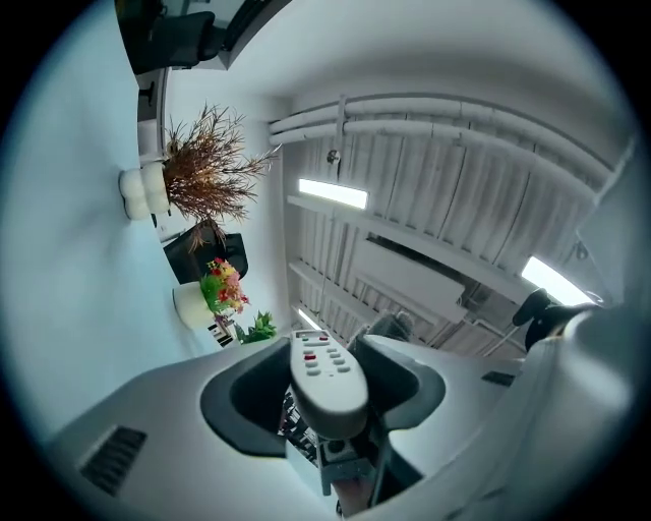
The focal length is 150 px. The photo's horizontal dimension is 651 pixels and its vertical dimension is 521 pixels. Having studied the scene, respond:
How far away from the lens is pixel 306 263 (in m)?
4.002

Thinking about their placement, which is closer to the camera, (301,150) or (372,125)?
(372,125)

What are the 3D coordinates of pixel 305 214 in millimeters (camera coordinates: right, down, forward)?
(-433, -995, 3395)

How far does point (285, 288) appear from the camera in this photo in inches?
166.97

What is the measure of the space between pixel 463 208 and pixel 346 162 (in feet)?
6.174

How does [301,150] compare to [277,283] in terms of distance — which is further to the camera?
[277,283]

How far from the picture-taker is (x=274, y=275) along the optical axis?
12.369 ft

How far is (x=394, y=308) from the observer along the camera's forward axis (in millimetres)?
2632

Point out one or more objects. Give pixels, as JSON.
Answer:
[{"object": "remote control", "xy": [326, 375]}]

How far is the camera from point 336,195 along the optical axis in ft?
6.516

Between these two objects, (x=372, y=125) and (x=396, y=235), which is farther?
(x=396, y=235)

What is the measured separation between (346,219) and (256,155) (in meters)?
2.073

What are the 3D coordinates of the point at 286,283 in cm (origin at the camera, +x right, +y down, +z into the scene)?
(-107.4, 70.5, 419.8)

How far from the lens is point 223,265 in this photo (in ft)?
1.217

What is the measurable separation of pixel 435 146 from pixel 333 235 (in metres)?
2.262

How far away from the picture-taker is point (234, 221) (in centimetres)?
260.9

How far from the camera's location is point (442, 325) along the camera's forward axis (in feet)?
6.777

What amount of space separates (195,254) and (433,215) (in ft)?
8.163
